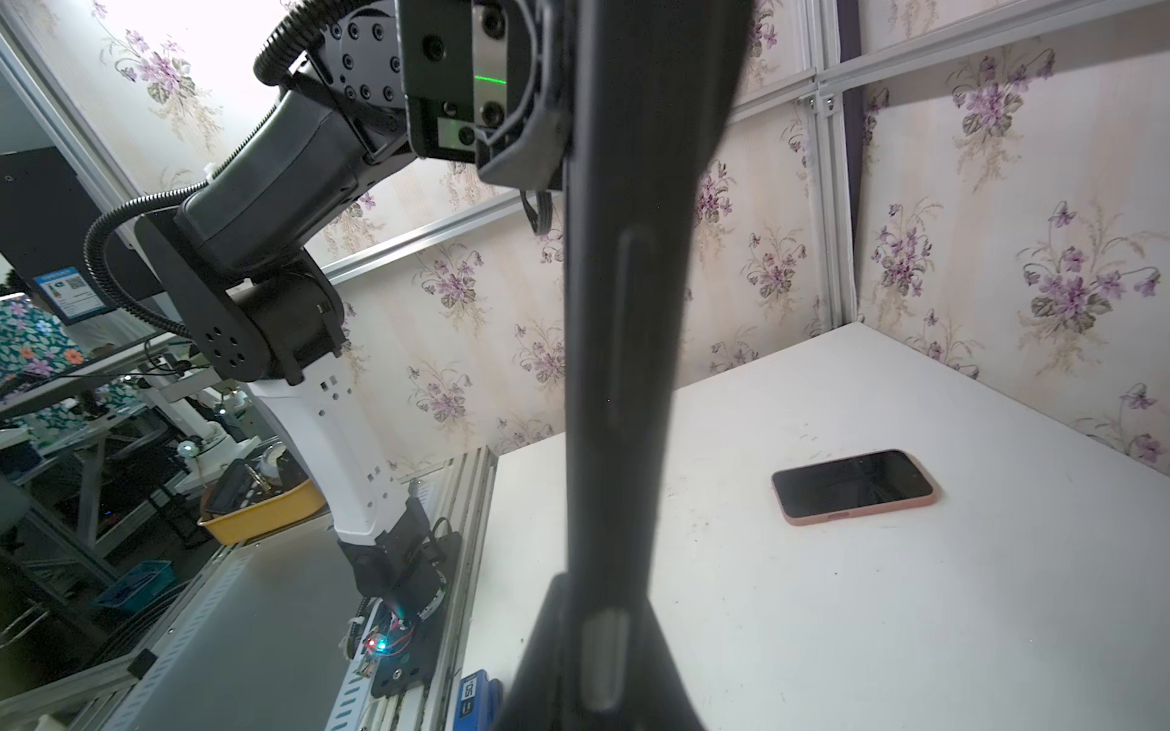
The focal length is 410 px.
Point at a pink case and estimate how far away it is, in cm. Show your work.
Position in the image: (854, 485)
Edges: (850, 457), (859, 516)
Apparent size = sqrt((859 - 850)^2 + (516 - 457)^2) = 60 px
Physical size: about 7.1 cm
Depth = focal length * physical size / apparent size = 410 * 7.1 / 60 = 48.5 cm
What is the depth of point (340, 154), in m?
0.247
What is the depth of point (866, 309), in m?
0.747
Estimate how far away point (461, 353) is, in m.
0.760
